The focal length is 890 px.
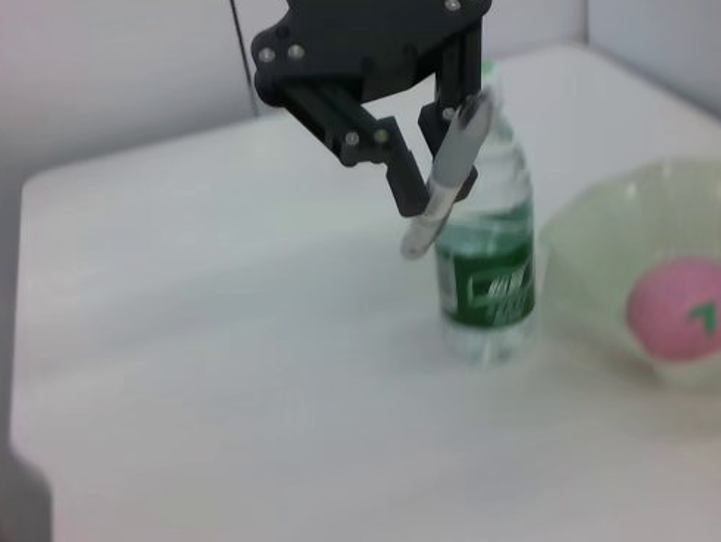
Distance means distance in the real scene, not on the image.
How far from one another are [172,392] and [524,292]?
22.8 centimetres

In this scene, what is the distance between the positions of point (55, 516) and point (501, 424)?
247 millimetres

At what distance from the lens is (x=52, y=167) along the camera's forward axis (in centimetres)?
90.1

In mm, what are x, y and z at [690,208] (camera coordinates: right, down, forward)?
(222, -42, 597)

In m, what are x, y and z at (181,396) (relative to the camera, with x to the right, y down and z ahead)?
(-0.111, 0.078, 0.563)

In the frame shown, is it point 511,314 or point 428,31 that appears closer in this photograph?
point 428,31

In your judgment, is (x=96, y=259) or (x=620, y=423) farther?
(x=96, y=259)

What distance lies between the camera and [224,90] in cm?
91.5

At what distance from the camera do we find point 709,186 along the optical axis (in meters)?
0.594

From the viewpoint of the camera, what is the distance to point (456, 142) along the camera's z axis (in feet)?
1.195

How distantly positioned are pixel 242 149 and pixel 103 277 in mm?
220

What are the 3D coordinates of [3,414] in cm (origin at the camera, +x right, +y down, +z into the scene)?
(-40.4, 16.2, 103.5)

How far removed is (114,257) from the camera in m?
0.719

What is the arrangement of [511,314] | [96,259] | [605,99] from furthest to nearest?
[605,99], [96,259], [511,314]

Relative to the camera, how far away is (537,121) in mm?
824

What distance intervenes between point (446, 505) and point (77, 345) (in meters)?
0.298

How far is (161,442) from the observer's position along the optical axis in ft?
1.738

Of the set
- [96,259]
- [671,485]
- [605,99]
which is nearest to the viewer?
[671,485]

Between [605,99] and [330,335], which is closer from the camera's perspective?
[330,335]

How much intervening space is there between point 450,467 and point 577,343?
12.6cm

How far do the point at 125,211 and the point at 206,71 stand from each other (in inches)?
7.74

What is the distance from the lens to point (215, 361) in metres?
0.588

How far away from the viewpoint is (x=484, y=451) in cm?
48.8
